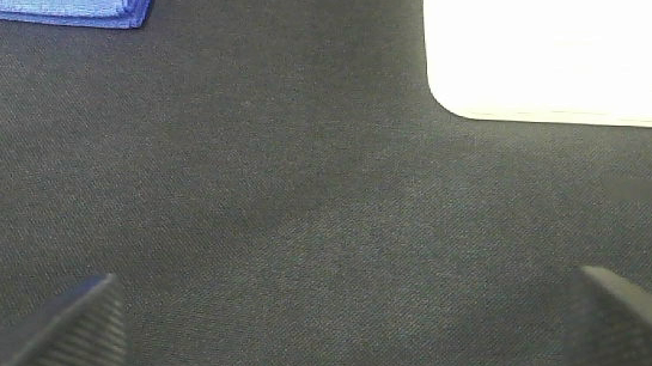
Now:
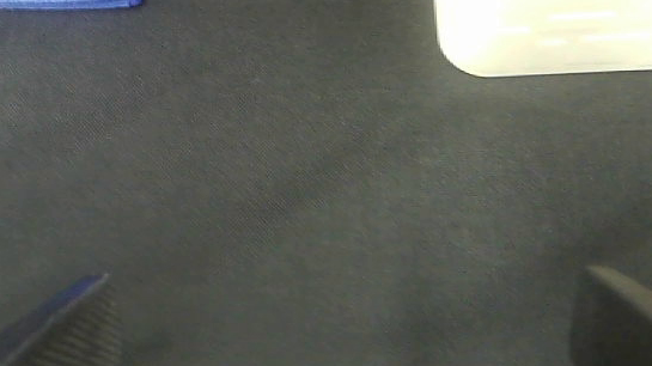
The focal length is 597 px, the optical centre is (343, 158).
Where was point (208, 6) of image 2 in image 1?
[207, 35]
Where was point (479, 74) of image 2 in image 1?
[466, 116]
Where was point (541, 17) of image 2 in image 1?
[531, 46]
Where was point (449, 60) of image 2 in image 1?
[437, 101]
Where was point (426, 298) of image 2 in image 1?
[403, 326]
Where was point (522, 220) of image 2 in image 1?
[505, 255]
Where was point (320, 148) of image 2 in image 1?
[304, 171]
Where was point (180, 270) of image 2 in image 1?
[142, 279]
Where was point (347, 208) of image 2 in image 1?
[327, 230]
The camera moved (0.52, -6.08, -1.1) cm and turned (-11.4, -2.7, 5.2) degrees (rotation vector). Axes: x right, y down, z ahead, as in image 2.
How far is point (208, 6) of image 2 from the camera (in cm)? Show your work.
Same point in image 1: (207, 35)
Lens distortion: small
With the camera's turn undone = (207, 35) rotated by (11.4, 2.7, -5.2) degrees = (212, -81)
Disparity in y = -81 - 6 = -87 px
Pixels from centre = -81 - 158 = -239 px
Depth = (focal length × move down - pixels from centre × move ahead) / disparity = (597 × (-6.08) - (-239) × (-1.1)) / (-87) = (-3629.76 - 262.9) / (-87) = -3892.66 / (-87) = 44.7 cm
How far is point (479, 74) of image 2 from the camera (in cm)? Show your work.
Same point in image 1: (466, 116)
Lens distortion: small
With the camera's turn undone = (466, 116) rotated by (11.4, 2.7, -5.2) degrees = (491, -21)
Disparity in y = -21 - 74 = -95 px
Pixels from centre = -21 - 158 = -179 px
Depth = (focal length × move down - pixels from centre × move ahead) / disparity = (597 × (-6.08) - (-179) × (-1.1)) / (-95) = (-3629.76 - 196.9) / (-95) = -3826.66 / (-95) = 40.3 cm
